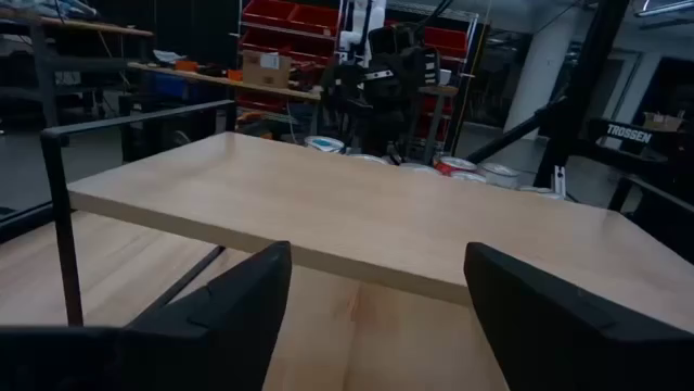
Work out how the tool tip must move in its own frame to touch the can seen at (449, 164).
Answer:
13.0 centimeters to the right / 6.9 centimeters down / 38.7 centimeters forward
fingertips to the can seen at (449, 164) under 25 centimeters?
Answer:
no
